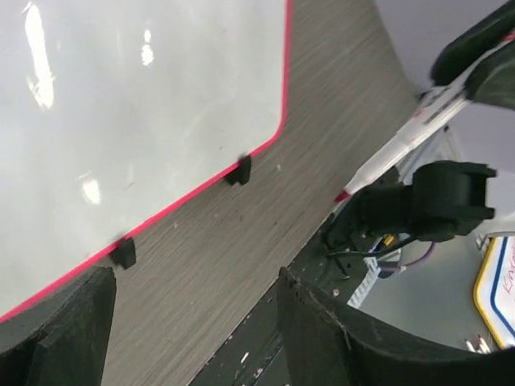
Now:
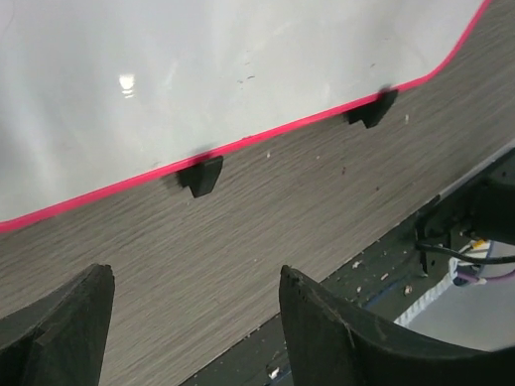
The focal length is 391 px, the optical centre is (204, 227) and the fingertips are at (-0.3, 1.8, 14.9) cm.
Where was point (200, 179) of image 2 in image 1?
[124, 255]
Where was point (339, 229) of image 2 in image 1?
[255, 261]
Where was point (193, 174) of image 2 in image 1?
[118, 253]
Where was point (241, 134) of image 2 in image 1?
[143, 218]
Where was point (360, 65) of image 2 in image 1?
[212, 150]
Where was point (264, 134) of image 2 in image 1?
[161, 213]
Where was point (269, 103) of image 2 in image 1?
[160, 190]
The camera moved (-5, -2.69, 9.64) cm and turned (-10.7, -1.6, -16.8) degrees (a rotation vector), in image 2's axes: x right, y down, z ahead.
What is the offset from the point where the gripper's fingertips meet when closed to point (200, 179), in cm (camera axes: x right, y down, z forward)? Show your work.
Match in image 1: (124, 255)
Lens distortion: small
Without the rotation = (124, 255) rotated by (10.7, 1.6, 16.8) degrees = (140, 160)
Disparity in x = 140 - 200 = -60 px
Pixels from centre = 140 - 204 = -64 px
Depth = (focal length · move right - pixels from centre · move ahead) / disparity = (391 · (-5) - (-64) · 9.64) / (-60) = (-1955 - (-616.96)) / (-60) = -1338.04 / (-60) = 22.3 cm
Right of the camera = (x - centre x) · depth / focal length = (200 - 204) · 22.3 / 391 = -0.2 cm
Down from the camera = (y - centre y) · depth / focal length = (179 - 227) · 22.3 / 391 = -2.7 cm
From the fingertips = (right, down, depth) - fingertips = (-0.2, -2.7, 22.3) - (-0.3, 1.8, 14.9) = (0.1, -4.5, 7.4) cm
Between the fingers? no
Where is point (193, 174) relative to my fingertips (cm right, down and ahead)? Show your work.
Match in image 1: (118, 253)
Lens distortion: small
Without the rotation = (118, 253) rotated by (10.7, 1.6, 16.8) degrees = (135, 156)
Disparity in x = 135 - 193 = -58 px
Pixels from centre = 135 - 204 = -69 px
Depth = (focal length · move right - pixels from centre · move ahead) / disparity = (391 · (-5) - (-69) · 9.64) / (-58) = (-1955 - (-665.16)) / (-58) = -1289.84 / (-58) = 22.2 cm
Right of the camera = (x - centre x) · depth / focal length = (193 - 204) · 22.2 / 391 = -0.6 cm
Down from the camera = (y - centre y) · depth / focal length = (174 - 227) · 22.2 / 391 = -3.0 cm
From the fingertips = (right, down, depth) - fingertips = (-0.6, -3.0, 22.2) - (-0.3, 1.8, 14.9) = (-0.3, -4.8, 7.3) cm
Between the fingers? no
